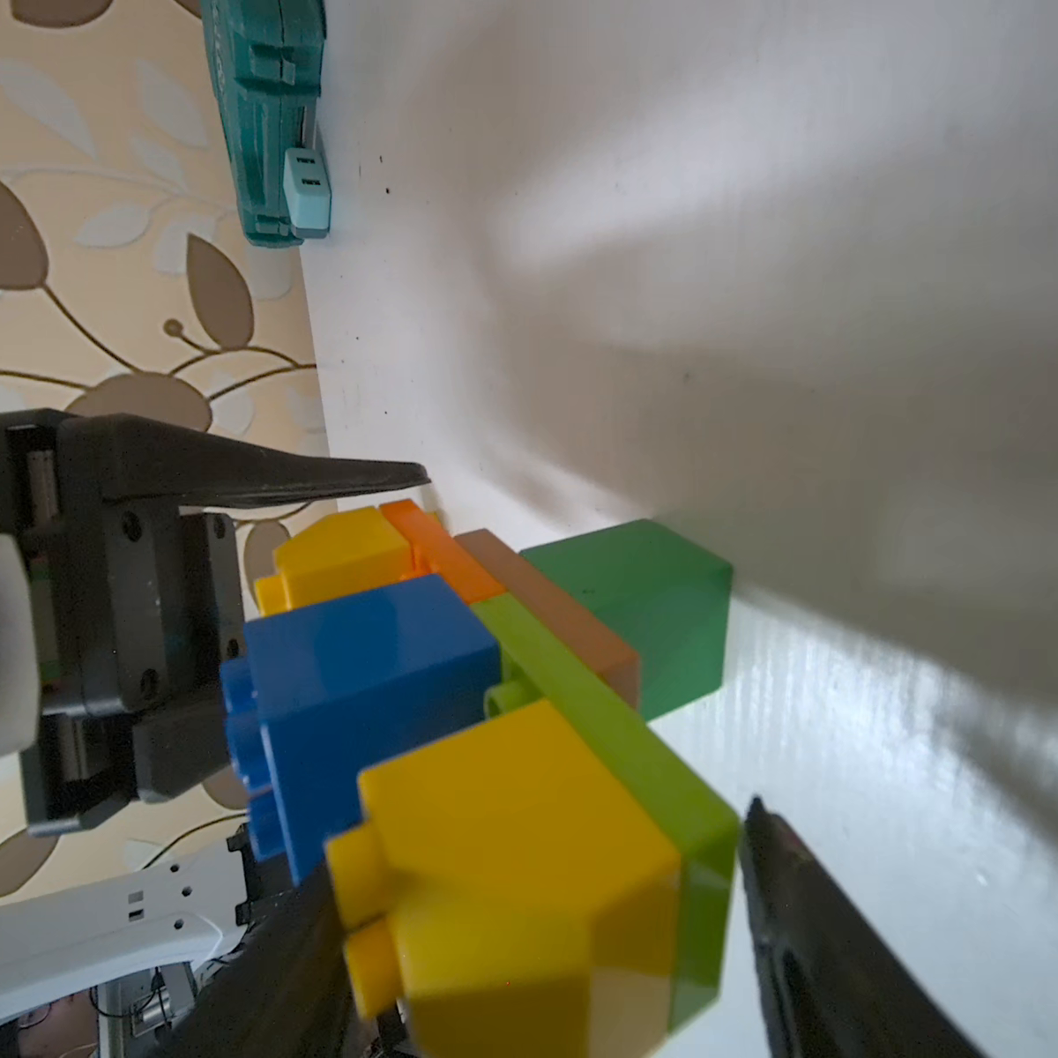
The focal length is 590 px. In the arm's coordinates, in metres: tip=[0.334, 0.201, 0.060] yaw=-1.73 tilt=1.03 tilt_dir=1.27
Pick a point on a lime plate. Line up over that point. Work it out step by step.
Lime plate: pixel (599, 724)
Where the gripper would land: (793, 733)
Gap right in the picture ~ 0.004 m
Gap up in the picture ~ 0.025 m
Picture right, in the arm's axes = (cos(yaw), sin(yaw)) = (cos(-1.73), sin(-1.73)) = (-0.159, -0.987)
Picture up, in the arm's axes = (-sin(yaw), cos(yaw)) = (0.987, -0.159)
Move = gap right * picture right + gap up * picture up = 0.004 * (-0.159, -0.987) + 0.025 * (0.987, -0.159) = (0.024, -0.008) m
Goal = tip + move = (0.334, 0.201) + (0.024, -0.008) = (0.358, 0.193) m
Distance to move = sqrt(0.024**2 + (-0.008)**2) = 0.025 m
Lined up already (within 0.02 m)? 0.025 >= 0.02, so no
